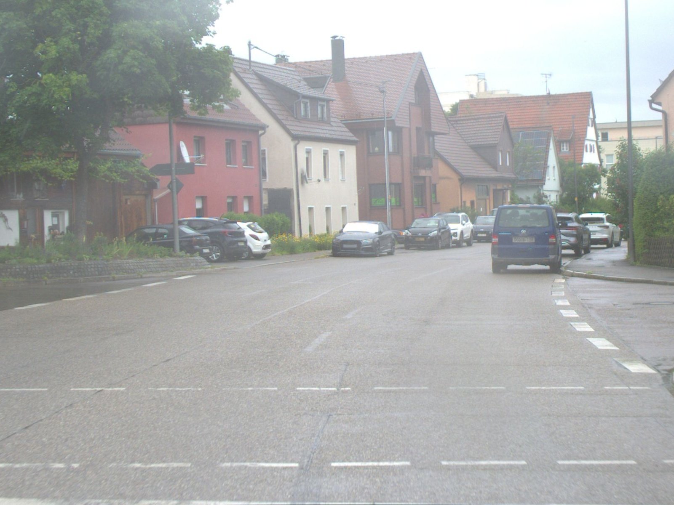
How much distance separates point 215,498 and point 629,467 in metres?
2.79

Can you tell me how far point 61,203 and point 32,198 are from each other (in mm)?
1712

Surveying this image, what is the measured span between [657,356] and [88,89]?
75.3 ft

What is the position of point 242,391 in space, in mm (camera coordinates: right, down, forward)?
(-866, 1253, 13140)

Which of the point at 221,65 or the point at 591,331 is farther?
the point at 221,65

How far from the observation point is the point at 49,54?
121ft

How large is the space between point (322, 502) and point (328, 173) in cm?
6175

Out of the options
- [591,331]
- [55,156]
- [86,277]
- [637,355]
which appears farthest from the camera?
[55,156]

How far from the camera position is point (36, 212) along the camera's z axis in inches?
1791

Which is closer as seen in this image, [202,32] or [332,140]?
[202,32]

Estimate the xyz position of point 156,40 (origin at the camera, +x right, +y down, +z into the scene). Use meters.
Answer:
(-4.68, -5.46, 37.35)

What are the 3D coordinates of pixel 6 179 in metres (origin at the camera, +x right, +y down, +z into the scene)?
(-10.04, -2.23, 43.97)

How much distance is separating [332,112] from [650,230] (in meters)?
34.0

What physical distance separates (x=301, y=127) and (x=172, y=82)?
29.2 m

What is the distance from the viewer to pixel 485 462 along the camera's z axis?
9402 mm

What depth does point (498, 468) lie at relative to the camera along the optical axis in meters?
9.27

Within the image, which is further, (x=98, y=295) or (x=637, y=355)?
(x=98, y=295)

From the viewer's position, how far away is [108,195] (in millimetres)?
50284

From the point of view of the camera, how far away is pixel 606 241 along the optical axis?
213 ft

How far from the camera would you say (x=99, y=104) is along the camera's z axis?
39473 mm

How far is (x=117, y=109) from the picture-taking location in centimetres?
3979

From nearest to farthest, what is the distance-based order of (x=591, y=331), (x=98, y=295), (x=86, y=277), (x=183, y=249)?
(x=591, y=331) → (x=98, y=295) → (x=86, y=277) → (x=183, y=249)

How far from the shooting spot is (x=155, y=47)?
37.2 m
